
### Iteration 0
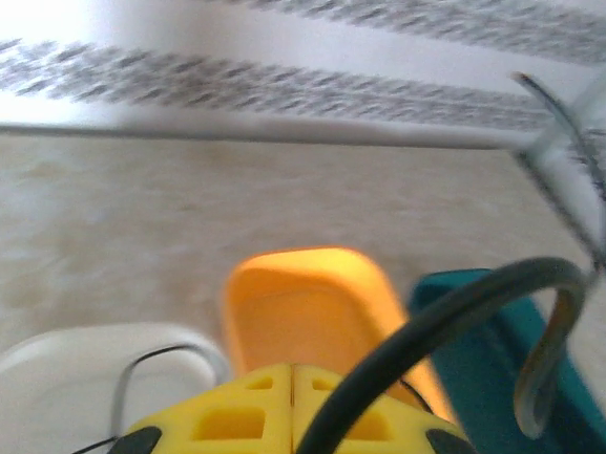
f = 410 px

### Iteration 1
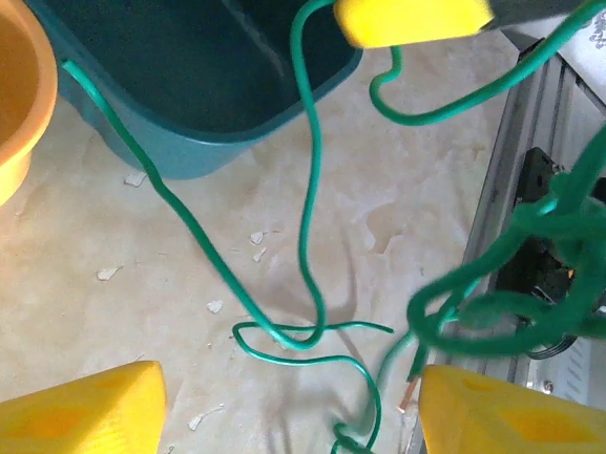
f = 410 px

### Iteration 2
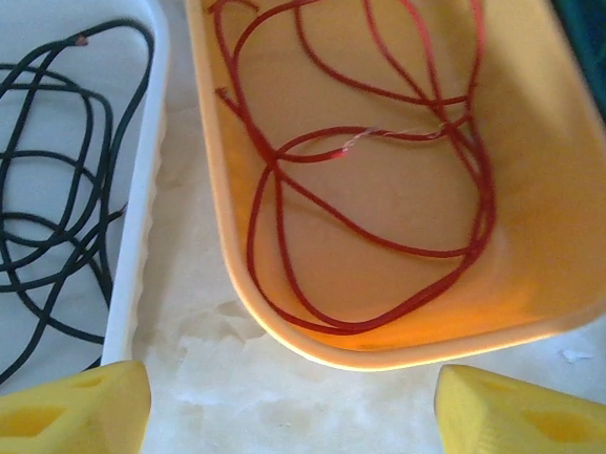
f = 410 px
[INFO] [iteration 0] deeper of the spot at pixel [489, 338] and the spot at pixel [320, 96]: the spot at pixel [320, 96]
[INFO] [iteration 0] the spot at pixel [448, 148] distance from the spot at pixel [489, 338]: 35.0 cm
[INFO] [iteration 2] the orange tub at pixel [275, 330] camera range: 12.9 cm
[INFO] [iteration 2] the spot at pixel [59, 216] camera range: 19.0 cm
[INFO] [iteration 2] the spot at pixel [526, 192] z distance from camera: 21.0 cm
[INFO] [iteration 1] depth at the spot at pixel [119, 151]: 20.5 cm
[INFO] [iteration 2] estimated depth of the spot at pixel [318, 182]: 21.7 cm
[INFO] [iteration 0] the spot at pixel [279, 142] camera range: 59.9 cm
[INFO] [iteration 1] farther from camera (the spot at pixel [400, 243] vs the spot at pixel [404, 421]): the spot at pixel [400, 243]
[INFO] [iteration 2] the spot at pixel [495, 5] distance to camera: 22.1 cm
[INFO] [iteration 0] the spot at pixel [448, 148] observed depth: 70.9 cm
